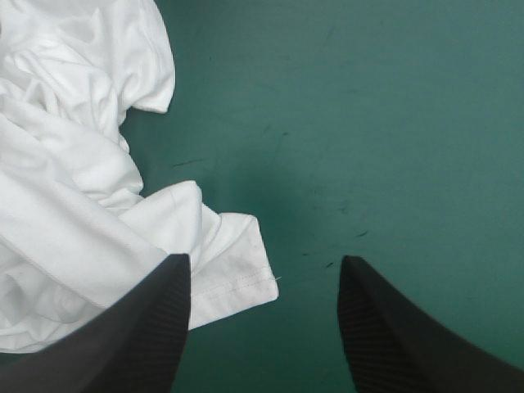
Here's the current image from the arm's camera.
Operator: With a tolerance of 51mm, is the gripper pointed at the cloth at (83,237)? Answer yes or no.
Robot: no
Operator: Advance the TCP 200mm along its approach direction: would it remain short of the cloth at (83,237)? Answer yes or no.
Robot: no
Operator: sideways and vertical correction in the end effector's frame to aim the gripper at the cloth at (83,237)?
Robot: 95mm to the left / 32mm down
